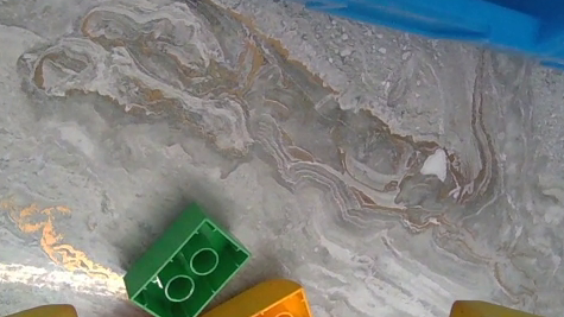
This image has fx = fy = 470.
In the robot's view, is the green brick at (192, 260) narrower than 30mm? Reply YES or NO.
NO
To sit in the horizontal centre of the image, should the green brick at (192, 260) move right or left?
right
